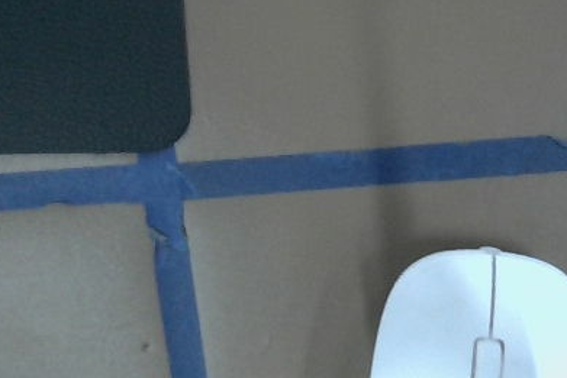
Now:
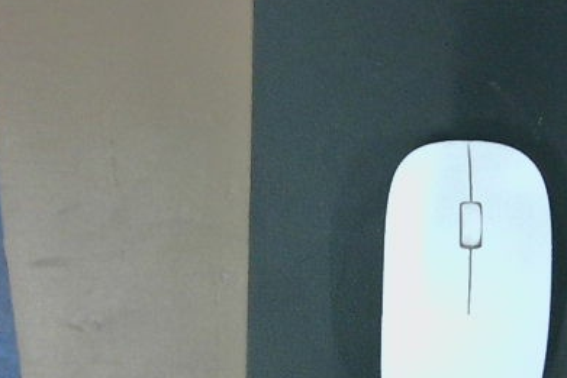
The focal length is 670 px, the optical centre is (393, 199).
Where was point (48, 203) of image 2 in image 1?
out of view
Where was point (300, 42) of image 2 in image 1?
out of view
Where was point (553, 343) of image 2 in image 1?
out of view
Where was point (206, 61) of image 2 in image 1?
out of view
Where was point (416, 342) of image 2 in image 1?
out of view
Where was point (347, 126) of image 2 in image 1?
out of view
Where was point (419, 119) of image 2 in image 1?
out of view
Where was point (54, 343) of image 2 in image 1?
out of view
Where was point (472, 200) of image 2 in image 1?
out of view
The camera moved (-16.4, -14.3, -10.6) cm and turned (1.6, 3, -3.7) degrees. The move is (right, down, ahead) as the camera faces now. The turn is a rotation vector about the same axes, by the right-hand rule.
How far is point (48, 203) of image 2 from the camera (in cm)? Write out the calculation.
Match in image 1: out of view, so can't triangulate
Depth ≈ 23.6 cm
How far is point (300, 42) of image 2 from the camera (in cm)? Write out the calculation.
Match in image 1: out of view, so can't triangulate
Depth ≈ 22.9 cm
